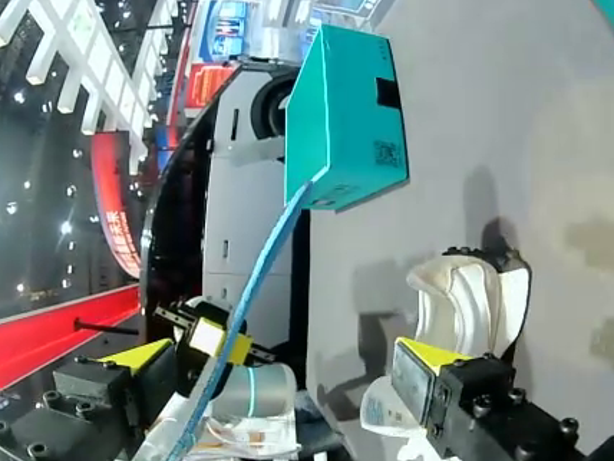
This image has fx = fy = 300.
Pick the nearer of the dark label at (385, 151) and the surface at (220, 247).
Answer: the dark label at (385, 151)
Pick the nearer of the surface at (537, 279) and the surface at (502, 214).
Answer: the surface at (537, 279)
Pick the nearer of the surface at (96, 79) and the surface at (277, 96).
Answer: the surface at (277, 96)
